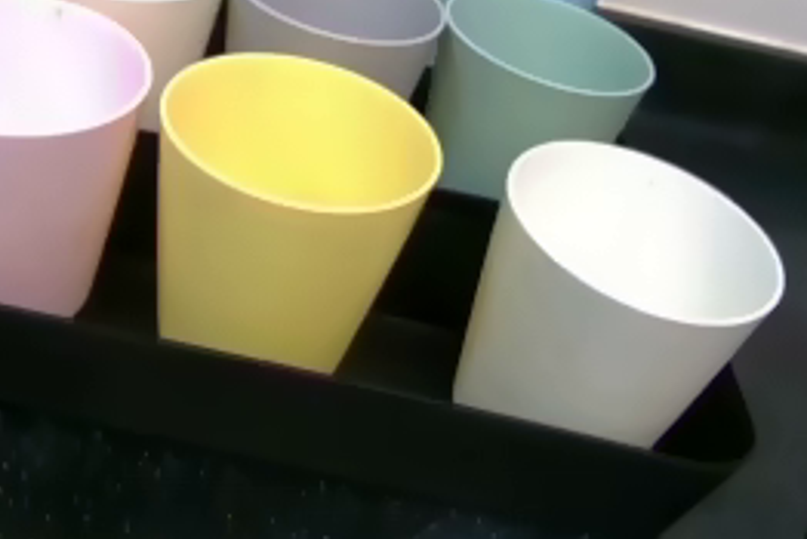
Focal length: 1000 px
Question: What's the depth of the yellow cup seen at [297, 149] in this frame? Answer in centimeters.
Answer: It's about 30.2 centimeters away.

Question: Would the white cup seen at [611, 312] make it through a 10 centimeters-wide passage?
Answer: Yes

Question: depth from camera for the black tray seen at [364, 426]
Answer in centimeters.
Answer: 27.1 centimeters.

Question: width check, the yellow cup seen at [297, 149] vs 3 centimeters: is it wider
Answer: Yes

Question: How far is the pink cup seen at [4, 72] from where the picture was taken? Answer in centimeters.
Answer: I'd say 29.4 centimeters.

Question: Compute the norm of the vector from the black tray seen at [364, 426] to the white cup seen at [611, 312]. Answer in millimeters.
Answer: It's about 74 millimeters.

